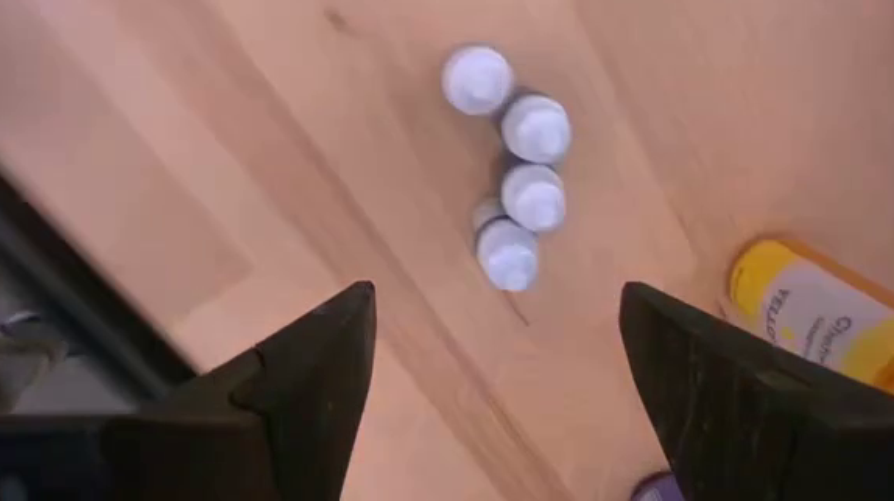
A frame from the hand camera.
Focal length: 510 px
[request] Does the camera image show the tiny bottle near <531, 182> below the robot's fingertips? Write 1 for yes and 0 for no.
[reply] 0.
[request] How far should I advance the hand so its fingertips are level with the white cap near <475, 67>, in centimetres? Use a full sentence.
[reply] Only counting the approach direction, the white cap near <475, 67> is forward of the fingertip plane by 3.7 centimetres.
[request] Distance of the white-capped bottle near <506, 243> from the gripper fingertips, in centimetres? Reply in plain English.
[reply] Straight-line range from the fingertips to the white-capped bottle near <506, 243>: 3.7 centimetres.
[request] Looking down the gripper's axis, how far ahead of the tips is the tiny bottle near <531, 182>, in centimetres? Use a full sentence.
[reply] Along where the gripper points, the separation between its tips and the tiny bottle near <531, 182> is 3.4 centimetres.
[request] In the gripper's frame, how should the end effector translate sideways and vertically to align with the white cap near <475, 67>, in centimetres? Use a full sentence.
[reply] In the gripper's own frame, pointing the fingers straight at the white cap near <475, 67> calls for a shift of 0.7 centimetres to the left and 4.7 centimetres up.
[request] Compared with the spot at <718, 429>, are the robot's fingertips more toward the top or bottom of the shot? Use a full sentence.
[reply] The robot's fingertips are closer to the top edge than the spot at <718, 429>.
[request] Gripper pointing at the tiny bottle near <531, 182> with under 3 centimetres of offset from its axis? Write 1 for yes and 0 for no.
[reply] 1
